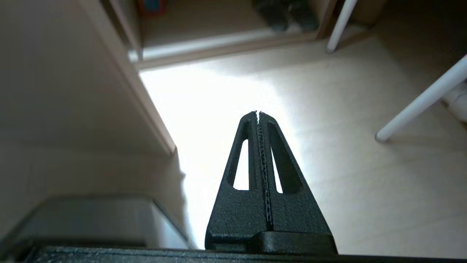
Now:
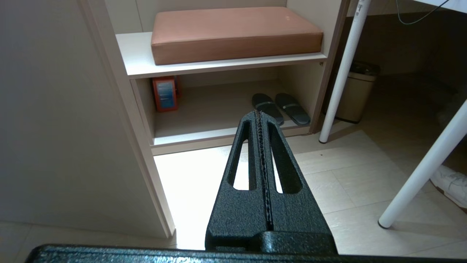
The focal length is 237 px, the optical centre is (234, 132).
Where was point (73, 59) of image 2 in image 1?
out of view
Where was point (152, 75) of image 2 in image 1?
out of view
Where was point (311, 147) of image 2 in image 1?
[316, 56]
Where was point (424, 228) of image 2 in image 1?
[419, 141]
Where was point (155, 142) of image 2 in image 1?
[144, 54]
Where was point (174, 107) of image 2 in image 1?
[161, 10]
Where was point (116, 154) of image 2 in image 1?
[97, 77]
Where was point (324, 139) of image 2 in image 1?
[332, 48]
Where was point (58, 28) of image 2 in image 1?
out of view
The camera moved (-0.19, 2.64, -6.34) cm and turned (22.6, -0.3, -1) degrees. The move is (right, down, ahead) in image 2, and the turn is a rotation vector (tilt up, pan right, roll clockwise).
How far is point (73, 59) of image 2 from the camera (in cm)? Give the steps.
In image 1: out of view, so can't triangulate
Depth by eye ≈ 40.8 cm
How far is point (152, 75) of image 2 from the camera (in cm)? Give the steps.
In image 1: out of view, so can't triangulate
Depth by eye ≈ 88.0 cm
